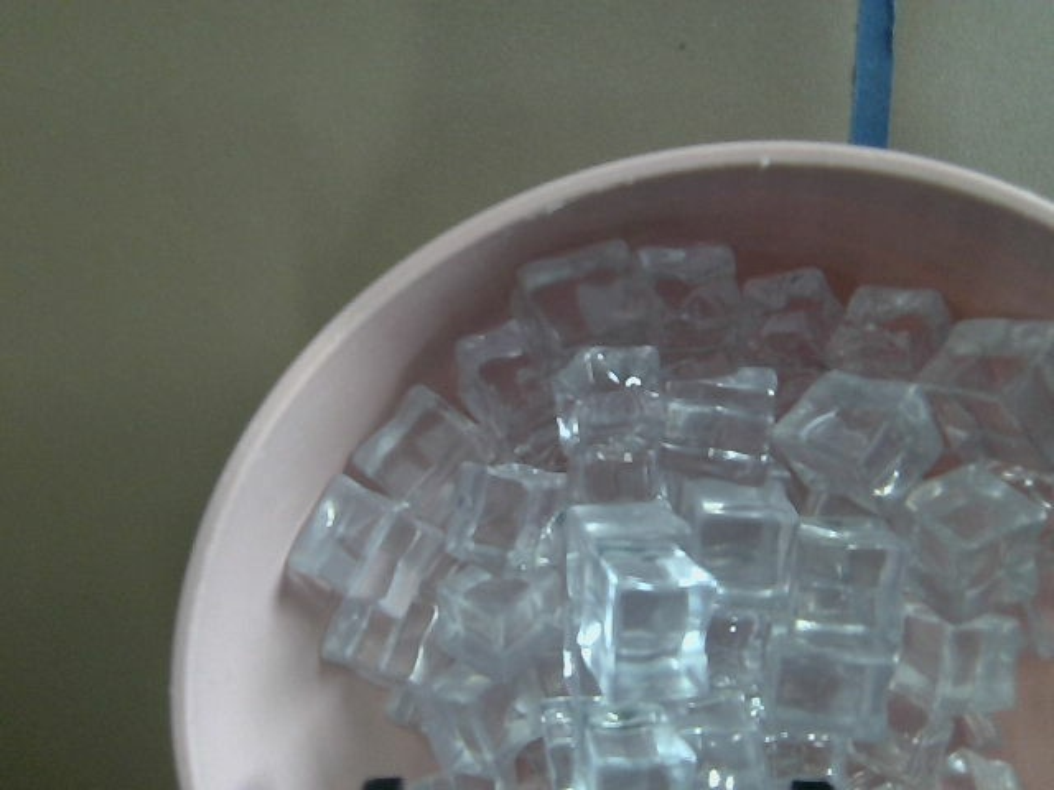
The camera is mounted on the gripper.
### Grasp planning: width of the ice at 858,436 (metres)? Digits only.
0.03

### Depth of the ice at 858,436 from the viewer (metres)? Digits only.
0.16

